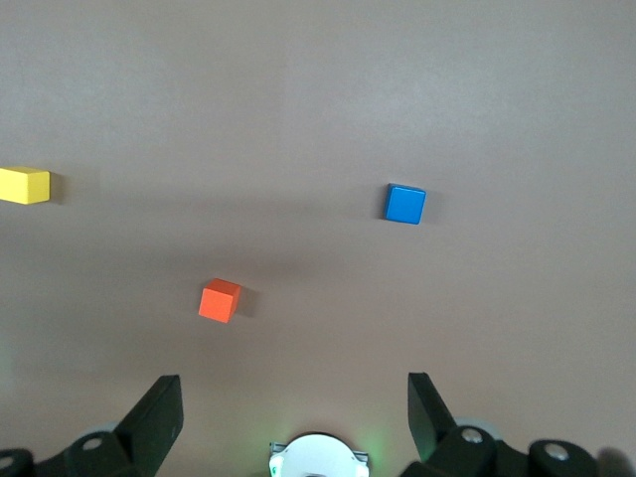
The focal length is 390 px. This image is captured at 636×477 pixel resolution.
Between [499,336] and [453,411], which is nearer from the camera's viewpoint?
[499,336]

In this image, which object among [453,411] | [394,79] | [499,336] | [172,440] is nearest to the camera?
[172,440]

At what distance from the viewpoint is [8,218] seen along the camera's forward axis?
2.174 ft

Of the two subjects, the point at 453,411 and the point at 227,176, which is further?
the point at 453,411

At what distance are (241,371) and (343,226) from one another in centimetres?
32.8

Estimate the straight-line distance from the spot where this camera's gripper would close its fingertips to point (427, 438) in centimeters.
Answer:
6.0

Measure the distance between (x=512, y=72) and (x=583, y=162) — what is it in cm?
17.3

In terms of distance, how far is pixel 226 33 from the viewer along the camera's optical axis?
56.4 cm

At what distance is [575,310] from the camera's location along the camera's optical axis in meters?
0.623

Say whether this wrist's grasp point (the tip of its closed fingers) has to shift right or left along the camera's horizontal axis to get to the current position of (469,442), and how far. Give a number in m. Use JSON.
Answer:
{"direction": "right", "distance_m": 0.050}

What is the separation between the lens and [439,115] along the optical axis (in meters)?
0.569

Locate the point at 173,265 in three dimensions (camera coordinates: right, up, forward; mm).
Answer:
(-253, -44, 661)

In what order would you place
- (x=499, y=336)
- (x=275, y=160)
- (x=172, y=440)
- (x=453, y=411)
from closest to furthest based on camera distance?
(x=172, y=440) → (x=275, y=160) → (x=499, y=336) → (x=453, y=411)

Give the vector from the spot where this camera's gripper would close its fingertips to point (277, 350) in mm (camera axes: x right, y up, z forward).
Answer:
(-65, -136, 521)

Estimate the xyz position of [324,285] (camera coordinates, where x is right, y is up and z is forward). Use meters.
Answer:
(0.007, -0.077, 0.648)

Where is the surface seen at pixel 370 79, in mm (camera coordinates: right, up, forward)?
(73, 236, 565)

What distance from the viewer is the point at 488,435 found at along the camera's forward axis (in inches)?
4.11

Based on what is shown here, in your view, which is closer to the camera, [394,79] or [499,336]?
[394,79]

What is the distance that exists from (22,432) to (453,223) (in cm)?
93.3

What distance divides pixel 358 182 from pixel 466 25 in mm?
266

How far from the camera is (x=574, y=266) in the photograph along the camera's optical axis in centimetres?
60.6

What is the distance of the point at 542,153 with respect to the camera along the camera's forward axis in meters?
0.570

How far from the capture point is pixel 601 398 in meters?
0.658

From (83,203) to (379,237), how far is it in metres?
0.498

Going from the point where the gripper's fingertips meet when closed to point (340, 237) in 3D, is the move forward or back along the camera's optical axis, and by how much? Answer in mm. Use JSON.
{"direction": "forward", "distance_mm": 462}

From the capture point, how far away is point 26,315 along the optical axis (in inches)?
27.89

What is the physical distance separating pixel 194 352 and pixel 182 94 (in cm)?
44.3
